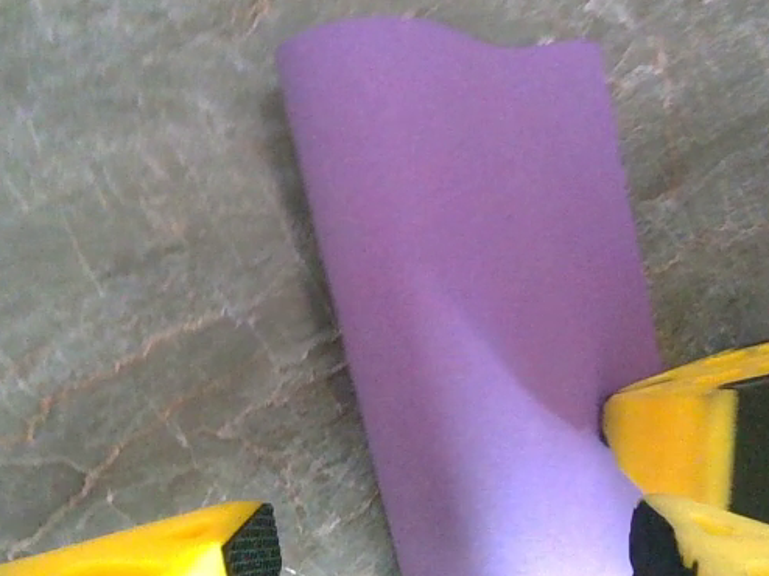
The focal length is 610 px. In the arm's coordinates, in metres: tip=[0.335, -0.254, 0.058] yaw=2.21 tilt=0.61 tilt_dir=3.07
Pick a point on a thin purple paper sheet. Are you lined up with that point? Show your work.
Thin purple paper sheet: pixel (459, 158)
Spot straight below the gripper: (365, 465)
Offset right in the picture ≈ 0.022 m
Offset up in the picture ≈ 0.067 m
Picture right, in the arm's axes = (cos(yaw), sin(yaw)) = (cos(2.21), sin(2.21)) = (-0.597, 0.803)
Picture up, in the arm's axes = (-sin(yaw), cos(yaw)) = (-0.803, -0.597)
Move = offset right * picture right + offset up * picture up = 0.022 * (-0.597, 0.803) + 0.067 * (-0.803, -0.597) = (-0.067, -0.022) m
New position = tip + move = (0.335, -0.254) + (-0.067, -0.022) = (0.268, -0.276) m
Length of the move = sqrt((-0.067)^2 + (-0.022)^2) = 0.071 m
Lined up (within 0.02 m)? 0.071 >= 0.02, so no
